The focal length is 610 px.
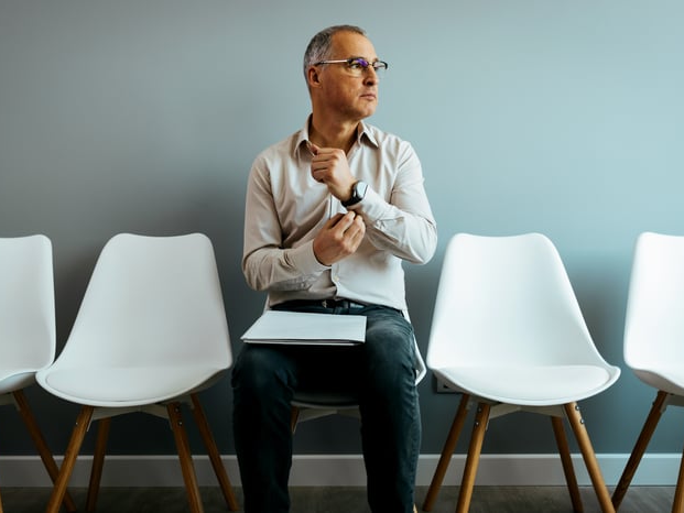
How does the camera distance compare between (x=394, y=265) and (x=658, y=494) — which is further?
(x=658, y=494)

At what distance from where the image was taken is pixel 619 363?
82.8 inches

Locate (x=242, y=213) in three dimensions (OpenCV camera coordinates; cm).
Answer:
(-35, -15, 215)

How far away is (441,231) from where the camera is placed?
2.12 m

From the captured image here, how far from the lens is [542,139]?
2094mm

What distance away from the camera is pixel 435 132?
2.10 metres

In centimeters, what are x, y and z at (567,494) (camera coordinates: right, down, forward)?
(74, 78, 199)

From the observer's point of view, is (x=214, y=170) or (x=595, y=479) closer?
(x=595, y=479)

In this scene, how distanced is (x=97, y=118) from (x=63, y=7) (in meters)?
0.40

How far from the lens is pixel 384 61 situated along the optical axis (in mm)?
2083

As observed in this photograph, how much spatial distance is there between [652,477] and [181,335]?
65.0 inches

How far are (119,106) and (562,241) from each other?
63.5 inches

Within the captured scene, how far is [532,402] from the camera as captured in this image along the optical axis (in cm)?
144

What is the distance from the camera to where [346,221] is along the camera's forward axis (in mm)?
1454

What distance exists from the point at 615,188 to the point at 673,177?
205mm

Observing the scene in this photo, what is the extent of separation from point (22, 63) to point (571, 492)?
231 centimetres

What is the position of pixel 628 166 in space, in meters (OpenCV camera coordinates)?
(0.99, -0.31, 2.09)

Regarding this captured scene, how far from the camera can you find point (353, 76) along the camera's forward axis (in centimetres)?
162

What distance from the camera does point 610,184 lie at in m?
2.10

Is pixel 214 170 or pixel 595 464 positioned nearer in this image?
pixel 595 464

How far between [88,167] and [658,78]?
78.7 inches
